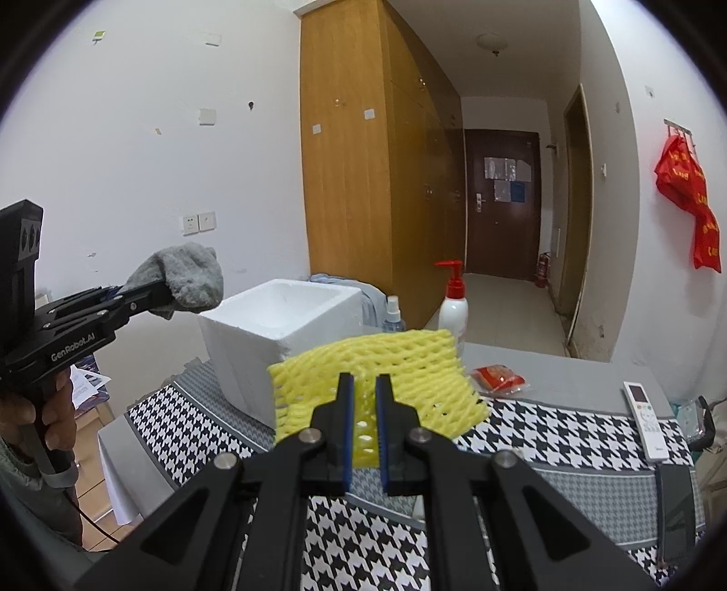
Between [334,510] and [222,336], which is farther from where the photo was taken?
[222,336]

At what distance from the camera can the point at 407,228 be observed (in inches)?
65.38

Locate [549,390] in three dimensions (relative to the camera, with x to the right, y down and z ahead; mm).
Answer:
(309, 135, 376)

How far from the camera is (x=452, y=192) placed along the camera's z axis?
8.870ft

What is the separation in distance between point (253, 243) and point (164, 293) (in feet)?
4.353

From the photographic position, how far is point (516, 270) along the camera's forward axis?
337.7cm

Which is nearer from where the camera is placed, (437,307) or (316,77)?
(316,77)

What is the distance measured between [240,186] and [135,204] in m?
0.565

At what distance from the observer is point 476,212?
11.097 feet

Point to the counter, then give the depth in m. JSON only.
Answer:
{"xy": [568, 433], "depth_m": 0.285}

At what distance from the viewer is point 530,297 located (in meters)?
2.774

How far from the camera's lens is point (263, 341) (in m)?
0.278

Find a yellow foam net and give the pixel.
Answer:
[376,368]

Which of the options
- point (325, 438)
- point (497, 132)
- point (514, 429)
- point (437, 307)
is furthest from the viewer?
point (497, 132)

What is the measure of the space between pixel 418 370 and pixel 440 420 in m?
0.030

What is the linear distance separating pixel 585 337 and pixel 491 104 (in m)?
3.193

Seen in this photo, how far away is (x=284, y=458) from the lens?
0.064m

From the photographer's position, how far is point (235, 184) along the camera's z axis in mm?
1184

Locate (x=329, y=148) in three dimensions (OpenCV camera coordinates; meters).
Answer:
(-0.204, -0.946, 1.435)
